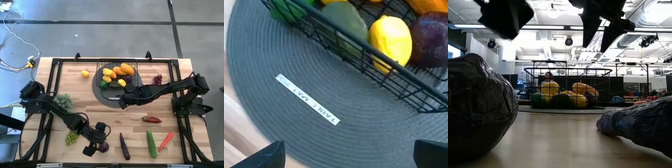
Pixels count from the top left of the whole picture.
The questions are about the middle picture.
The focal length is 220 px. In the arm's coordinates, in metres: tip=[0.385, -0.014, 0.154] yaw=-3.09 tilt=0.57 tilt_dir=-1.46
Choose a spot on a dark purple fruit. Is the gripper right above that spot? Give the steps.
Dark purple fruit: at (438, 38)
Where the gripper would land: (345, 155)
Error right in the image: about 0.101 m
Error up in the image: about 0.123 m
Image right, in the arm's axes = (cos(yaw), sin(yaw)) = (cos(-3.09), sin(-3.09)) = (-0.999, -0.052)
Image up, in the arm's axes = (-sin(yaw), cos(yaw)) = (0.052, -0.999)
Move = error right * image right + error up * image up = 0.101 * (-0.999, -0.052) + 0.123 * (0.052, -0.999) = (-0.095, -0.128) m
Goal = tip + move = (0.385, -0.014) + (-0.095, -0.128) = (0.290, -0.142) m
Length of the move = sqrt((-0.095)^2 + (-0.128)^2) = 0.159 m
Lined up (within 0.02 m)? 0.159 >= 0.02, so no
